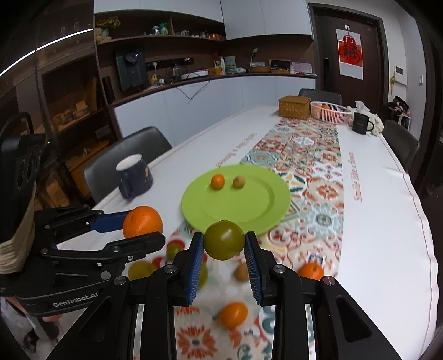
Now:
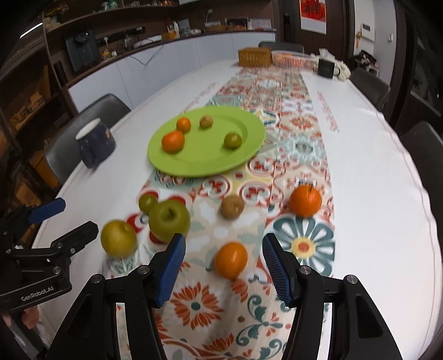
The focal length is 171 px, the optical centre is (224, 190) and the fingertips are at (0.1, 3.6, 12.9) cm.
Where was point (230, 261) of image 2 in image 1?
[232, 315]
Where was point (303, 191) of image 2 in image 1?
[309, 269]
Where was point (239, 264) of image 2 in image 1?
[239, 319]
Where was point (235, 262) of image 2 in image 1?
[236, 317]
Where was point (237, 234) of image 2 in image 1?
[244, 295]
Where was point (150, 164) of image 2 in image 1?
[181, 214]
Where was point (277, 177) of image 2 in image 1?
[291, 248]
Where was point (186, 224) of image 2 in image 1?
[203, 277]
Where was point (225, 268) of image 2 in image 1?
[227, 320]
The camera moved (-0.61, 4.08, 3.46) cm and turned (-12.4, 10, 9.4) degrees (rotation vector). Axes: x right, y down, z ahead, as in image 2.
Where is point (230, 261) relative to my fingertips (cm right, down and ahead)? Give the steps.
In image 1: (232, 315)
Lens distortion: too large to triangulate
Depth by eye: about 15.2 cm
Right of the camera: about 0.6 cm
Down from the camera: about 6.7 cm
From the fingertips = (right, down, depth) - fingertips = (0.6, 6.7, 15.2) - (0.1, 3.6, 12.9) = (0.5, 3.1, 2.3) cm
Would closing now pinch that exact spot? no
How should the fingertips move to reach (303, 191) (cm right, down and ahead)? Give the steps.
In image 1: (309, 269)
Lens distortion: too large to triangulate
Depth by eye: about 18.2 cm
Right of the camera: about 9.2 cm
Down from the camera: about 0.1 cm
From the fingertips = (right, down, depth) - fingertips = (9.2, 0.1, 18.2) - (0.1, 3.6, 12.9) = (9.1, -3.5, 5.3) cm
Would closing now pinch that exact spot? no
